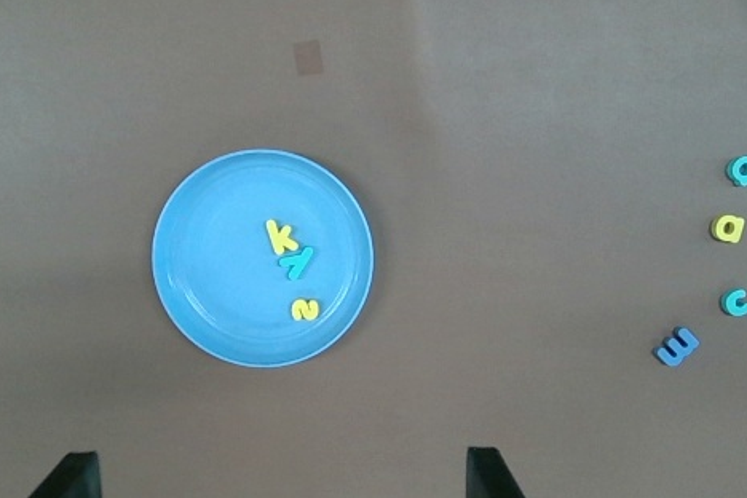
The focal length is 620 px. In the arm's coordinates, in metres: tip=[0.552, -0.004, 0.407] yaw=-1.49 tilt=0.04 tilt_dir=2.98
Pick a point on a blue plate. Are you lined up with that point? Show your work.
Blue plate: at (259, 307)
Spot straight below the gripper: (319, 239)
Offset right in the picture ~ -0.057 m
Offset up in the picture ~ -0.063 m
Picture right, in the arm's axes = (cos(yaw), sin(yaw)) = (cos(-1.49), sin(-1.49)) = (0.081, -0.997)
Picture up, in the arm's axes = (-sin(yaw), cos(yaw)) = (0.997, 0.081)
Move = offset right * picture right + offset up * picture up = -0.057 * (0.081, -0.997) + (-0.063) * (0.997, 0.081) = (-0.067, 0.052) m
New position = tip + move = (0.552, -0.004) + (-0.067, 0.052) = (0.485, 0.048) m
Distance to move = sqrt((-0.067)**2 + 0.052**2) = 0.085 m
Lined up (within 0.02 m)? 0.085 >= 0.02, so no
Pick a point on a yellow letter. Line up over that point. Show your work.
Yellow letter: at (305, 308)
Spot straight below the gripper: (319, 239)
Offset right in the picture ~ -0.013 m
Offset up in the picture ~ -0.064 m
Picture right, in the arm's axes = (cos(yaw), sin(yaw)) = (cos(-1.49), sin(-1.49)) = (0.081, -0.997)
Picture up, in the arm's axes = (-sin(yaw), cos(yaw)) = (0.997, 0.081)
Move = offset right * picture right + offset up * picture up = -0.013 * (0.081, -0.997) + (-0.064) * (0.997, 0.081) = (-0.065, 0.008) m
New position = tip + move = (0.552, -0.004) + (-0.065, 0.008) = (0.487, 0.004) m
Distance to move = sqrt((-0.065)**2 + 0.008**2) = 0.065 m
Lined up already (within 0.02 m)? 0.065 >= 0.02, so no
